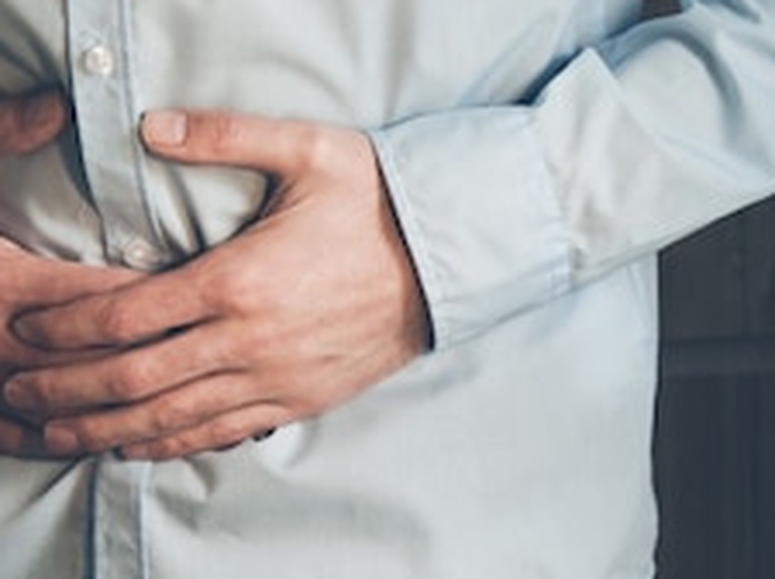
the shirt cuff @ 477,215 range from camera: 1.63 m.
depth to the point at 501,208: 1.63 m.
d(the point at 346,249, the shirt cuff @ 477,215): 0.06 m.
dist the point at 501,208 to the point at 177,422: 0.17 m.
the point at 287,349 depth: 1.59 m.
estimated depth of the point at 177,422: 1.60 m.
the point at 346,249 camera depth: 1.61 m.
